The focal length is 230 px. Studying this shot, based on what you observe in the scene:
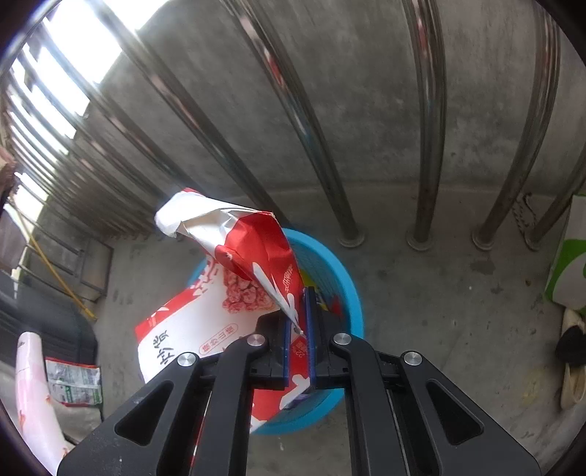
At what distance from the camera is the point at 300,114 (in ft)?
0.832

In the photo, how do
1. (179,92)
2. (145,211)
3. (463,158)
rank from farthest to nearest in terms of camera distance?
(145,211)
(463,158)
(179,92)

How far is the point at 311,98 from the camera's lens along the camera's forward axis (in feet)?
1.154

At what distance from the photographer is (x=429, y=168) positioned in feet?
0.947

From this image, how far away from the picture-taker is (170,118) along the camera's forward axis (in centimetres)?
41.9

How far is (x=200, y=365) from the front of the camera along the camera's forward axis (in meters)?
0.063

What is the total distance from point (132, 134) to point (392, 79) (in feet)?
1.536

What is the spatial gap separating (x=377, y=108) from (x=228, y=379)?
43.4 cm

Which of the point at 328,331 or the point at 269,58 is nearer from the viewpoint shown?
the point at 328,331

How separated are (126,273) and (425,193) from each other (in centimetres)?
116.5

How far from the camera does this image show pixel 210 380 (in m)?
0.061

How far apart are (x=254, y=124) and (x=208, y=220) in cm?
41.8

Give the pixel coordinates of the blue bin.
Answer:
(341,278)

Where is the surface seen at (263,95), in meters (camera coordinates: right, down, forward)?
(-0.068, -0.275, 0.361)

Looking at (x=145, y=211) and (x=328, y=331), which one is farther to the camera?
(x=145, y=211)

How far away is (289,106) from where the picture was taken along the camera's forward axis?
24.3 centimetres

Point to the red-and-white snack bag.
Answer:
(220,293)

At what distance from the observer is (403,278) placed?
40.5cm

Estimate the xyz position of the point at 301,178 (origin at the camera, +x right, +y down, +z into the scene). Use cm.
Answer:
(0.5, -15.8, 56.5)
